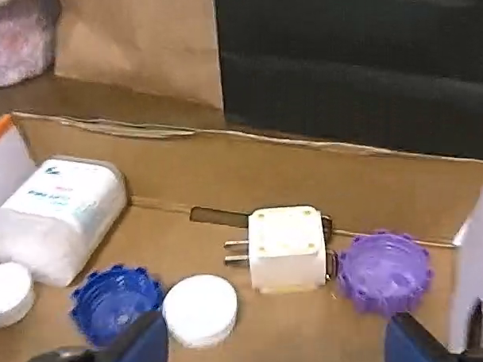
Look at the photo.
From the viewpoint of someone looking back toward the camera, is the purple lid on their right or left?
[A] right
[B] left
B
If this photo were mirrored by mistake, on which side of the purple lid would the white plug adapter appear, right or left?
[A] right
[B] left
A
